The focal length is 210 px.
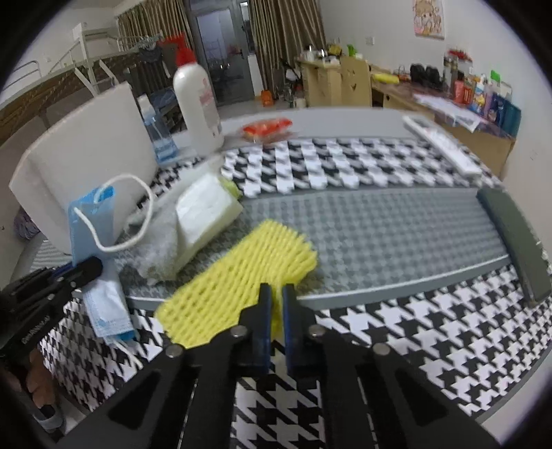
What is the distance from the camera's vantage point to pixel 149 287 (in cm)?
15.8

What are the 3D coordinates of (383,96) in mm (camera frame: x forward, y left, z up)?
(667, -449, 582)

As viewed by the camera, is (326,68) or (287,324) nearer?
(287,324)

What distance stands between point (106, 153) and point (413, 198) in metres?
0.343

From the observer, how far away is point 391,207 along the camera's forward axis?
180 mm

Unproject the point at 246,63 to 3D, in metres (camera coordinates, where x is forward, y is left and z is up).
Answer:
(2.643, 0.496, 2.873)

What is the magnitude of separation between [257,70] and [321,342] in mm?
3816

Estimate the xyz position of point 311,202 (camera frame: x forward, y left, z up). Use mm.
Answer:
(197, -33, 31)

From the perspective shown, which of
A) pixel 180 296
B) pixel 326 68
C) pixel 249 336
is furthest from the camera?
pixel 326 68

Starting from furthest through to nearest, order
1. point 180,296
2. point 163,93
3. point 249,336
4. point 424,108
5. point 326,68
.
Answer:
point 163,93, point 326,68, point 424,108, point 180,296, point 249,336

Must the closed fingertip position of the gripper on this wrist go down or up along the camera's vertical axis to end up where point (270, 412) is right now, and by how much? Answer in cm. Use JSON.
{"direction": "down", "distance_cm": 6.6}

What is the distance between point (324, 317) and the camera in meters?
0.127

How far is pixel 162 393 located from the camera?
1.60 inches

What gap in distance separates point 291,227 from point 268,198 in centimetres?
4.7

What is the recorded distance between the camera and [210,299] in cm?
12.9

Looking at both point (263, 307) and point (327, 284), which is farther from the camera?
point (327, 284)

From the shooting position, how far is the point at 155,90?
2596mm

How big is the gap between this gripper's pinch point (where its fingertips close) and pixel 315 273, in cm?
3.5

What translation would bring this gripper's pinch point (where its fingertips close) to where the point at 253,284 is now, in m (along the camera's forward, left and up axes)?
(0.002, 0.016, 0.005)

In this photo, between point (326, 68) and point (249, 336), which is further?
point (326, 68)

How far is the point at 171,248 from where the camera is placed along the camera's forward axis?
13.7 centimetres

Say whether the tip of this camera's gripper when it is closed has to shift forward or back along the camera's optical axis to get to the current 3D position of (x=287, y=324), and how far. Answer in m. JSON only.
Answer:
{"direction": "back", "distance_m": 0.050}

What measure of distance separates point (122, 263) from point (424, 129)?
1.543 feet

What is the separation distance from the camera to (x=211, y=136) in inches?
10.79

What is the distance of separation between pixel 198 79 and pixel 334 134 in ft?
0.701

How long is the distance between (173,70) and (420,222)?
3665mm

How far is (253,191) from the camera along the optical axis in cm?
21.9
